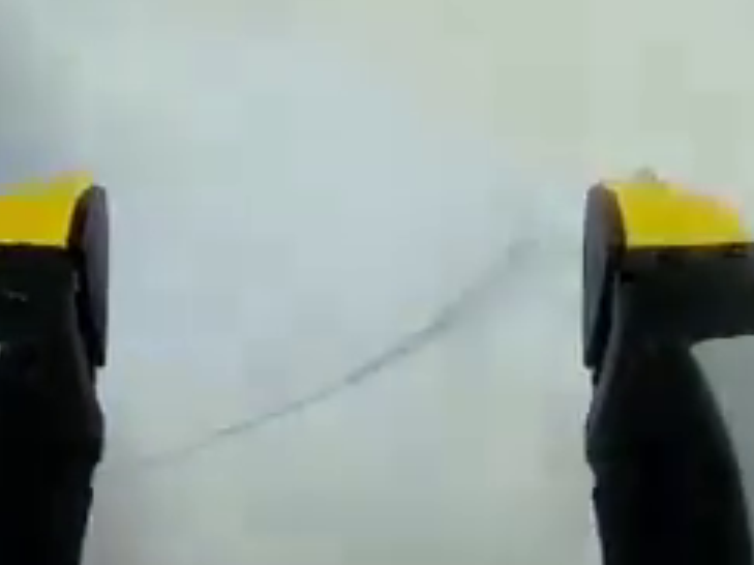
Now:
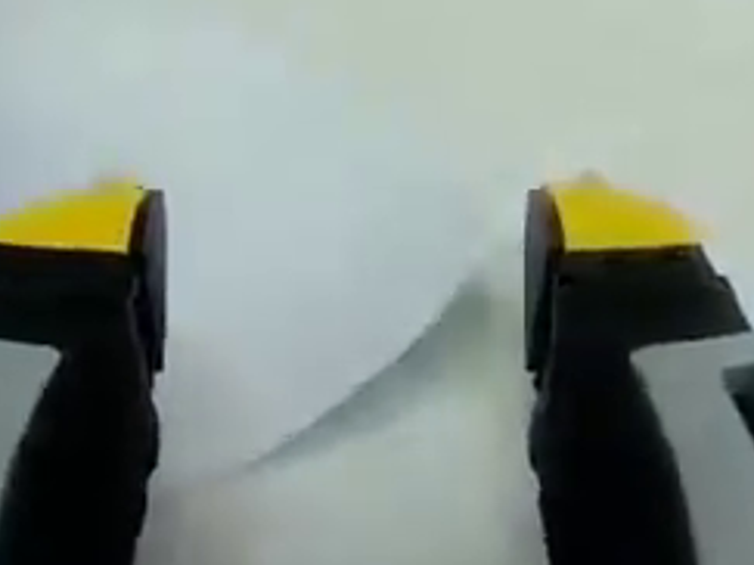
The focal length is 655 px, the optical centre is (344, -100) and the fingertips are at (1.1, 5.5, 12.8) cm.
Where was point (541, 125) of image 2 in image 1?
[546, 139]
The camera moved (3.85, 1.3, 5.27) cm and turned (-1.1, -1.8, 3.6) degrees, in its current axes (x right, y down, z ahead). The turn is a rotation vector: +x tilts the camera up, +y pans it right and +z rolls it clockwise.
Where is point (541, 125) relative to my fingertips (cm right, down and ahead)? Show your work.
Same point in image 1: (546, 139)
Lens distortion: too large to triangulate
Estimated depth ≈ 16.1 cm
Right of the camera ≈ 5.2 cm
Down from the camera ≈ 6.0 cm
From the fingertips = (right, down, depth) − fingertips = (5.2, 6.0, 16.1) − (1.1, 5.5, 12.8) = (4.1, 0.5, 3.3) cm
Between the fingers? no
